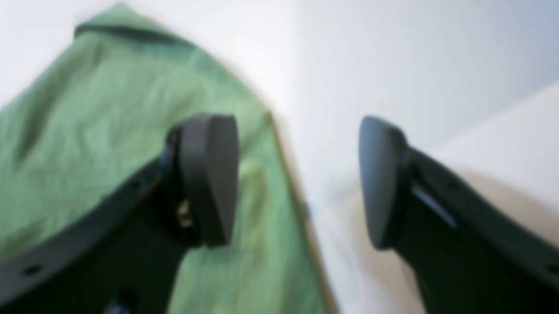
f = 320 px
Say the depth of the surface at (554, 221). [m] 0.126 m
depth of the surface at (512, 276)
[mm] 52 mm
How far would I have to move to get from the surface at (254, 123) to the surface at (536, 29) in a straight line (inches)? 5.7 in
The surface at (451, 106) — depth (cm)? 14.7 cm
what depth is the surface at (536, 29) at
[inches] 5.7 in
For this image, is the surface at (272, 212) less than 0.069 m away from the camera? nope
